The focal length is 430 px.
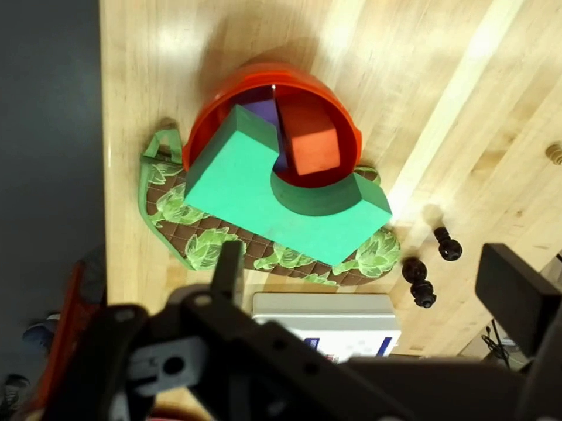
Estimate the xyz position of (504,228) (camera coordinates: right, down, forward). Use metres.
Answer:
(0.292, 0.023, 0.559)

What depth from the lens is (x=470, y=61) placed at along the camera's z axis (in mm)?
397

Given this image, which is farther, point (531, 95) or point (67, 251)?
point (67, 251)

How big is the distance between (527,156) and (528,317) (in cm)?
41.9

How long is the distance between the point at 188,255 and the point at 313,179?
0.641 feet

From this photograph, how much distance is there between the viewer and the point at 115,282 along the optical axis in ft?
1.805

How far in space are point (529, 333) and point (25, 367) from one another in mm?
2684

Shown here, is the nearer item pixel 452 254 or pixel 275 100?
pixel 275 100

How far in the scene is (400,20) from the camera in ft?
1.195

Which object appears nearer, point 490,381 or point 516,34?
point 490,381

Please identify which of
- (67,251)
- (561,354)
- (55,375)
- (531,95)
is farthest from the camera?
(67,251)

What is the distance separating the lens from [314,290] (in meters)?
0.606

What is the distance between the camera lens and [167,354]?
0.110 metres

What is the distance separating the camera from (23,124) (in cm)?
136.9

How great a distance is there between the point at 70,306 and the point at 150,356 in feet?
5.710

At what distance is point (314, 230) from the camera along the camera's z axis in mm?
359

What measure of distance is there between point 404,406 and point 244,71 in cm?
29.8

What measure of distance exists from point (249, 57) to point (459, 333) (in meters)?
0.602

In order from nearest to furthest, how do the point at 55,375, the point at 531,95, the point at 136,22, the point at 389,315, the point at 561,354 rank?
the point at 561,354
the point at 136,22
the point at 531,95
the point at 389,315
the point at 55,375

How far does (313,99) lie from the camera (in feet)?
1.249

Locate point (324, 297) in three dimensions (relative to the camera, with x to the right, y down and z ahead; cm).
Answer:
(6.2, 12.4, 60.6)

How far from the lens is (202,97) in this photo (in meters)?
0.395

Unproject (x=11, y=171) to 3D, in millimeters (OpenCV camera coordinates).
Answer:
(-918, -133, 1471)
